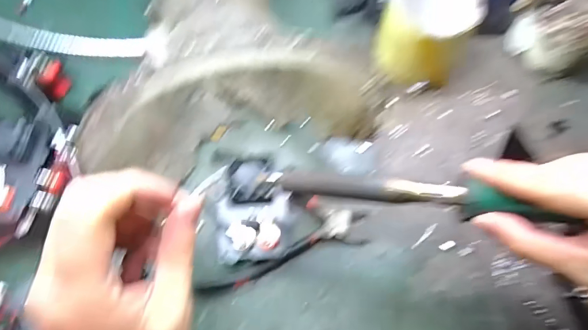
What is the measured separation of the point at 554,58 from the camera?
381 mm

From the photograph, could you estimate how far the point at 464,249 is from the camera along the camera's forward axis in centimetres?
32.5

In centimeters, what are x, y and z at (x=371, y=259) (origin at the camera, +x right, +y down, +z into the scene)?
(6.4, 7.9, 31.9)

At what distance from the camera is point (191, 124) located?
0.348m

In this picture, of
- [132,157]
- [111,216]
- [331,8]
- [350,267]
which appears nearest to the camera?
[111,216]

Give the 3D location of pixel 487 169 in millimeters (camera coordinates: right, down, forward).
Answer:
(116, 3, 230)

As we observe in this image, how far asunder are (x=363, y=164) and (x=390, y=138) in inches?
1.58

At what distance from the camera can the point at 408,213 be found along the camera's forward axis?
1.096 ft

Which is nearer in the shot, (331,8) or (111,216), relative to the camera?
(111,216)

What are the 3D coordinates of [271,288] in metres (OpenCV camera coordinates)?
(-0.018, 0.098, 0.306)

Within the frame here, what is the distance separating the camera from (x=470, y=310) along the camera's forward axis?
0.999 ft

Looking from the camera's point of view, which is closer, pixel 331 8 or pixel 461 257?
pixel 461 257

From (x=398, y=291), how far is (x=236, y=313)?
0.130m

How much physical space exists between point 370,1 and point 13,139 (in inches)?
14.43

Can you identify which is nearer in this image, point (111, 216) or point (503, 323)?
point (111, 216)

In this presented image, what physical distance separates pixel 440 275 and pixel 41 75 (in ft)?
1.291

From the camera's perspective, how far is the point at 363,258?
1.045 ft

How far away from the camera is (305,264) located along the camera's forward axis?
314 millimetres

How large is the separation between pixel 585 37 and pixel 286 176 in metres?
0.326

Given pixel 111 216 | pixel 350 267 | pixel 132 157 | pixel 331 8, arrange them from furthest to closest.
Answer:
pixel 331 8 → pixel 350 267 → pixel 132 157 → pixel 111 216

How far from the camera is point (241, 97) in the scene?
371mm

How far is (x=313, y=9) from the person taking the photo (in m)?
0.438

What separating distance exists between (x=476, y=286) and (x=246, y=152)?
0.227 m
